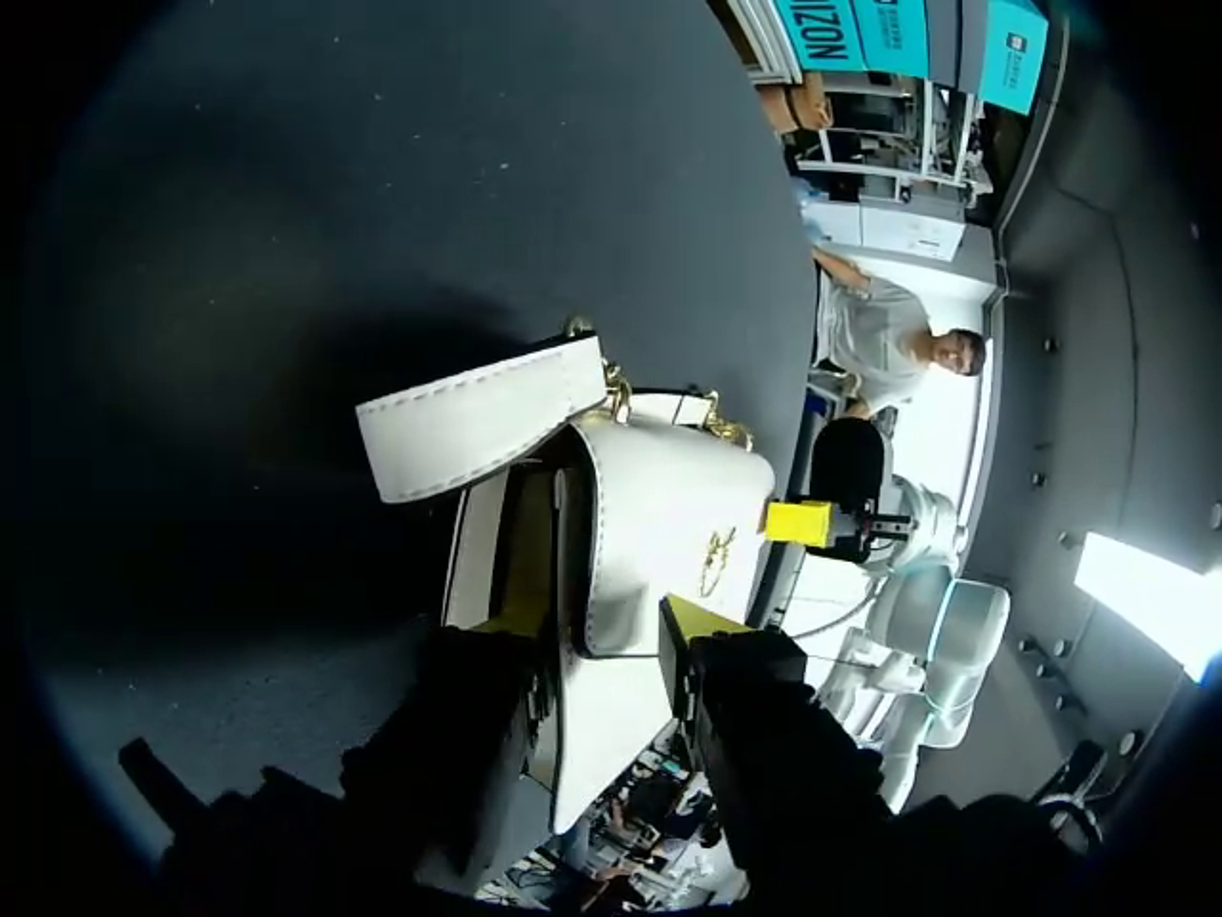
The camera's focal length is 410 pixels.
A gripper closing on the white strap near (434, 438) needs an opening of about 17 mm.
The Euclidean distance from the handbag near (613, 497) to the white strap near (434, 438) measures 52 mm.
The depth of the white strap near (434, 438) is 60 mm.
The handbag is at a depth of 101 mm.
